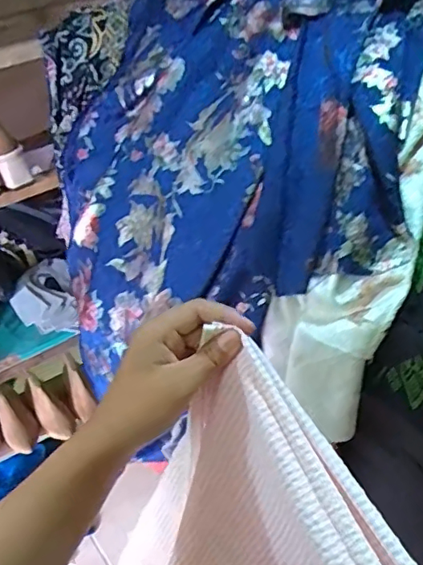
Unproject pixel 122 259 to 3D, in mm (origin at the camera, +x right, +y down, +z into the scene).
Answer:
(-122, -31, 781)

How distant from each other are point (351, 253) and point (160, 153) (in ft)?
0.97

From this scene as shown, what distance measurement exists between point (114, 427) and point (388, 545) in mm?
176

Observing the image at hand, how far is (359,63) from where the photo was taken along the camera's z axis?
27.50 inches

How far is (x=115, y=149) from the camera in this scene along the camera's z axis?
2.674 ft

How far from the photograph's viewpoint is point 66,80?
96.1 cm

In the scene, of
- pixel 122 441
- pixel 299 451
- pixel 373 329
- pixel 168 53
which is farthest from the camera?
pixel 168 53

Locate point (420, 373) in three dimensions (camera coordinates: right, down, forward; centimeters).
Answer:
(25.5, 11.0, 65.2)

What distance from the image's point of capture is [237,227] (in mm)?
698

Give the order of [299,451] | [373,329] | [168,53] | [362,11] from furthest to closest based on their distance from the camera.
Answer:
[168,53]
[362,11]
[373,329]
[299,451]

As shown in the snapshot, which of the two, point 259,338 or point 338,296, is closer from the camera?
point 338,296

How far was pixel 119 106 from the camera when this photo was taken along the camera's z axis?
0.84 metres

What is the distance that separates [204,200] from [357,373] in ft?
0.99

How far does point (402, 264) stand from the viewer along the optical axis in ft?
2.15

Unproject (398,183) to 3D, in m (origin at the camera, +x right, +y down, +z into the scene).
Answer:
(0.226, -0.118, 0.667)

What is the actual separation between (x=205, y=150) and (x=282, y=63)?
0.506 feet

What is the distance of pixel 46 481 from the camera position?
35.6 centimetres

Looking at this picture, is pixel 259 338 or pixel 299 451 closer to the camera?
pixel 299 451

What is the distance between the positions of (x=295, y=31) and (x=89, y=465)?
63.7 cm

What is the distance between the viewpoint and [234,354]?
1.182 feet

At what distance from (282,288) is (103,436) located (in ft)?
1.28

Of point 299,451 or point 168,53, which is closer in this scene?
point 299,451

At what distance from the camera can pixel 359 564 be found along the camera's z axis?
0.918 feet
